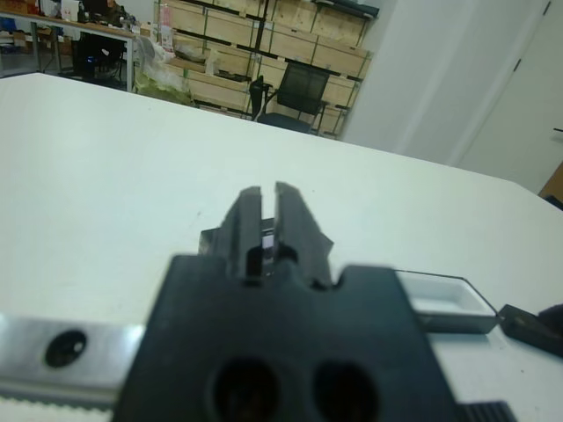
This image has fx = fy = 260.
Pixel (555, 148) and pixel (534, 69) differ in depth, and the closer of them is pixel (555, 148).
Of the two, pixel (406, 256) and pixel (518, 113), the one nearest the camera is pixel (406, 256).
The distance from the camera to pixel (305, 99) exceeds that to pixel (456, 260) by 6.3 ft.
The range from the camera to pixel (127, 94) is 2.0 ft.
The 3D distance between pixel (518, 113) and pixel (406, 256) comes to 8.3 ft.
